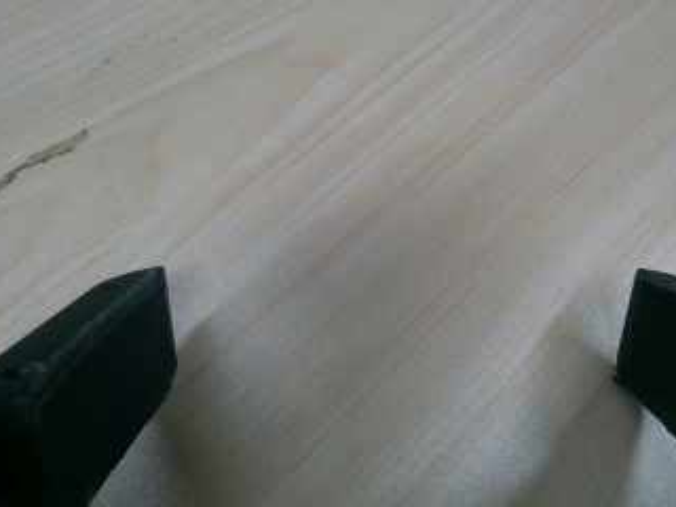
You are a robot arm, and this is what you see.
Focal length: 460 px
The point at <138, 100> or the point at <398, 237>, which one's closer? When the point at <398, 237> and the point at <138, 100> are compared by distance to the camera, the closer is the point at <398, 237>.
camera to the point at <13, 96> distance pls Looking through the camera, the point at <13, 96> is about 145 millimetres away.
Range to the point at <53, 163>? The point at <53, 163> is at a depth of 133 millimetres.
